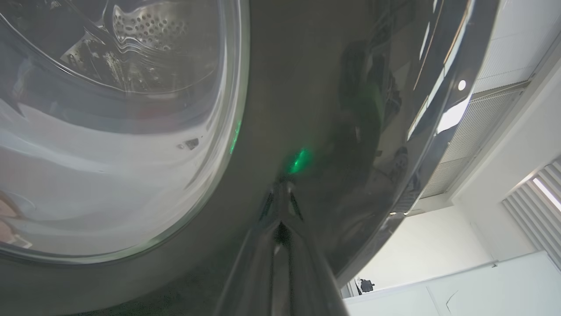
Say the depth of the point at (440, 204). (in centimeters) 247.4 centimeters
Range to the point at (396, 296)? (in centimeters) 114.8 centimeters
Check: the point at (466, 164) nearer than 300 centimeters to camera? yes
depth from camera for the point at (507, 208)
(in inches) 76.0 inches
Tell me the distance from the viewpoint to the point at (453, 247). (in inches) 85.4 inches
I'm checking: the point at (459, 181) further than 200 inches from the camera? no
